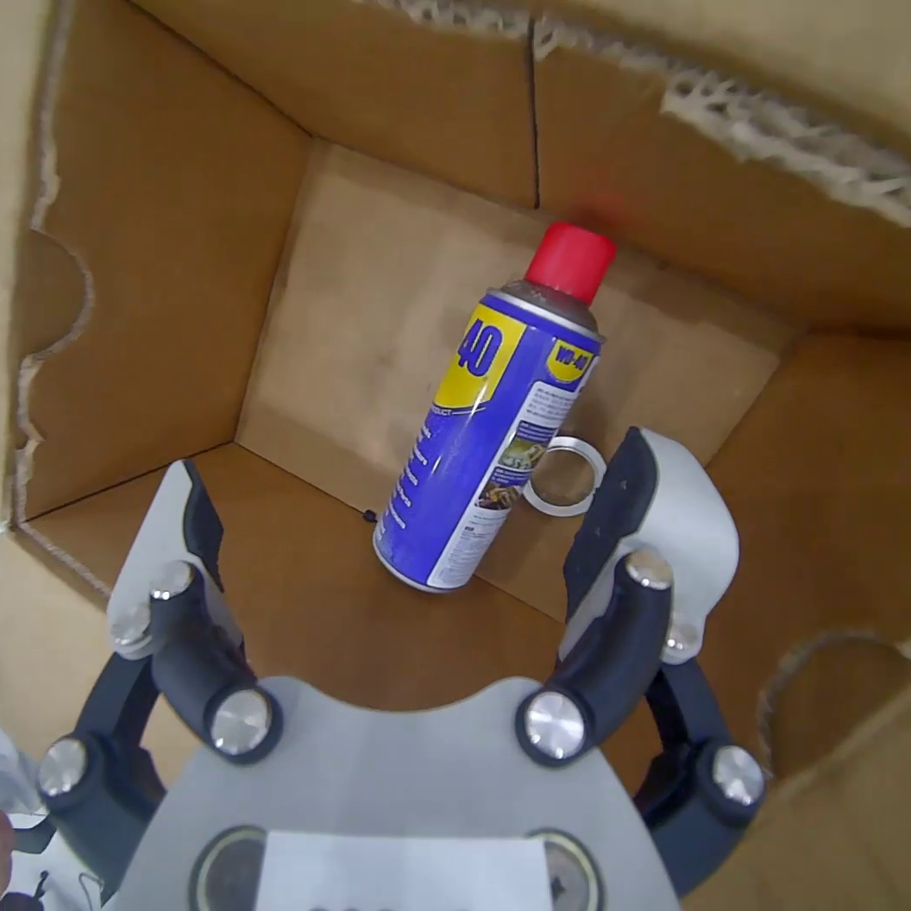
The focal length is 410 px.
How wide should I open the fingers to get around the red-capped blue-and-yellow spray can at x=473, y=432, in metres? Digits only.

0.061

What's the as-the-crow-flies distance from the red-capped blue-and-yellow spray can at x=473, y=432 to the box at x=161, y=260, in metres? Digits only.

0.168

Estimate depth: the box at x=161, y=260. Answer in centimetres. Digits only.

19.1

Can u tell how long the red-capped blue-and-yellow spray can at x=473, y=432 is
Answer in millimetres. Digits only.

190

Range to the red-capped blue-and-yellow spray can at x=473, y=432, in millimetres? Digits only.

192

